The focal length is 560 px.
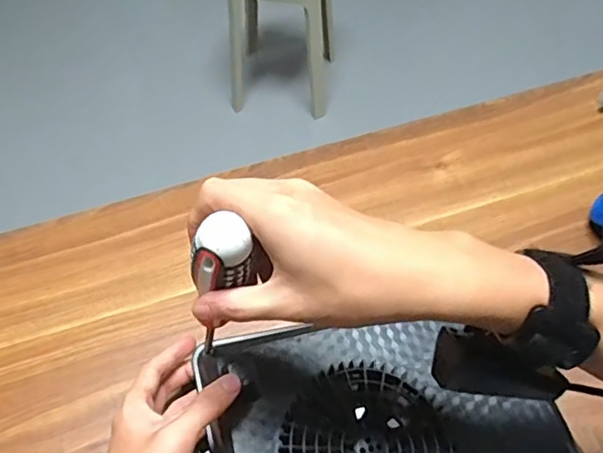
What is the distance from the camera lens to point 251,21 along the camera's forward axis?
1.705m

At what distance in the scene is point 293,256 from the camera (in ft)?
0.961

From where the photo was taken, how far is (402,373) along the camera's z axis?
43.9 centimetres

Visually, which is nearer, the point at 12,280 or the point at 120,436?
the point at 120,436

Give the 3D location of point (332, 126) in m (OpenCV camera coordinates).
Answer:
(0.103, -0.341, 1.900)

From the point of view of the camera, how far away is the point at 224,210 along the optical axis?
1.009 feet

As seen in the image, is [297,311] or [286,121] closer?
[297,311]

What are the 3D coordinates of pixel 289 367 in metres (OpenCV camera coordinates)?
(-0.009, 0.106, 0.434)

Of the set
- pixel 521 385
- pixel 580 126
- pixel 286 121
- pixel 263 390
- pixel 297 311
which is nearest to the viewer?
pixel 297 311

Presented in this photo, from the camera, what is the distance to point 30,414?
47.8 centimetres

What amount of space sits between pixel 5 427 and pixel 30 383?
0.039m

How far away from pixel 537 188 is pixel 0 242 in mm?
567

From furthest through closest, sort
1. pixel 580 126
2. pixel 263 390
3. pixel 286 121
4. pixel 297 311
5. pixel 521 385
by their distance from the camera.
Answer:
pixel 286 121 > pixel 580 126 > pixel 263 390 > pixel 521 385 > pixel 297 311

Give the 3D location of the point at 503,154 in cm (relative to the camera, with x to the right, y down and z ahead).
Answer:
(22.1, -8.0, 63.3)

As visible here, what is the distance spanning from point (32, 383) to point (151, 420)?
6.86 inches

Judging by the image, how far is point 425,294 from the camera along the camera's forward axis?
29.0cm

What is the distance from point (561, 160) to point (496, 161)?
6.8 centimetres

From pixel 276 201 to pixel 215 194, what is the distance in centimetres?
3.6

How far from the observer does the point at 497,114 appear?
0.666m

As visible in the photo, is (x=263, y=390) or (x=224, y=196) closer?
(x=224, y=196)

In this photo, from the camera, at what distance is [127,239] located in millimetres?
568

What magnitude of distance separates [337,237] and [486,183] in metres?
0.369

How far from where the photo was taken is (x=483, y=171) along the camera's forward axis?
62.1 cm
